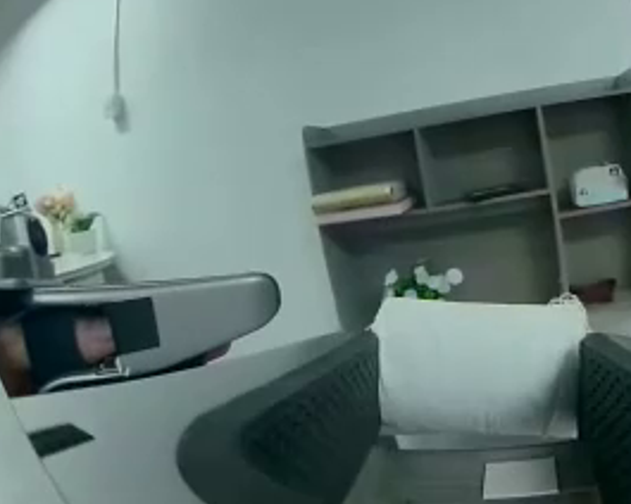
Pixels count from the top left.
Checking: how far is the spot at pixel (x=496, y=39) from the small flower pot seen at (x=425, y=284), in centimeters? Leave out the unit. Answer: 67
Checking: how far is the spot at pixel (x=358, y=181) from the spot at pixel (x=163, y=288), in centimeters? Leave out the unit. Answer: 89
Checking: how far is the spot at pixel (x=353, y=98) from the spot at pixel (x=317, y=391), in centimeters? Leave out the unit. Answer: 100
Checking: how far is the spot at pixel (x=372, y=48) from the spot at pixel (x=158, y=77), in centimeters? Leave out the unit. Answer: 87
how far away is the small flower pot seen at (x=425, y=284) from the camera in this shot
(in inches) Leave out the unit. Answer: 35
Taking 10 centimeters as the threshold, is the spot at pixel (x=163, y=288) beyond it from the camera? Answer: yes
